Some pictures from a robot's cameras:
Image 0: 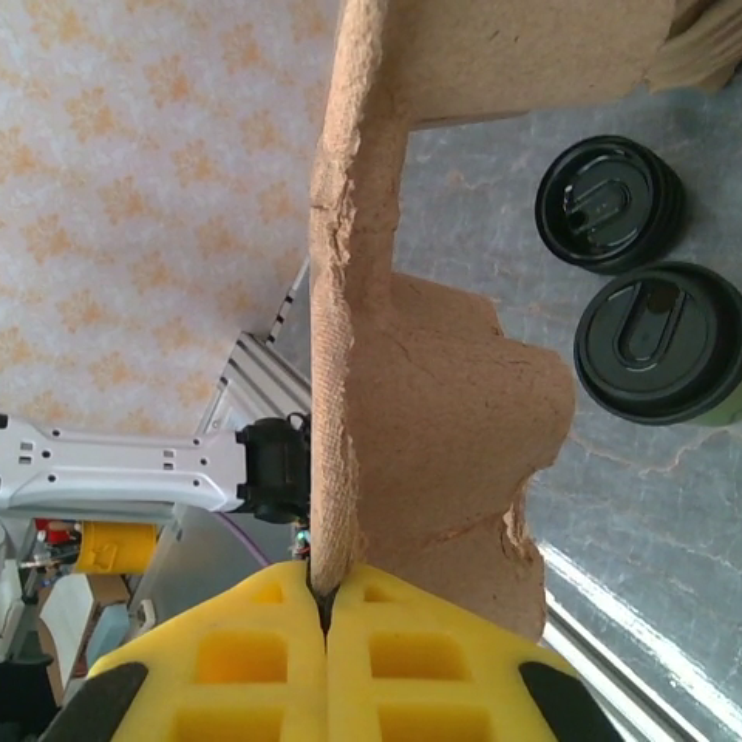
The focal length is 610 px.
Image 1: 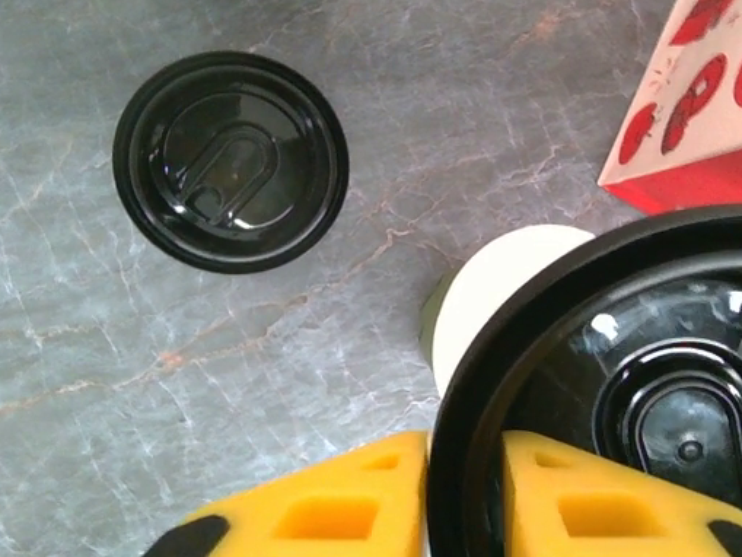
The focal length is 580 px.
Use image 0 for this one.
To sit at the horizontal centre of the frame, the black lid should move left.
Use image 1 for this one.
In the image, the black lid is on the left.
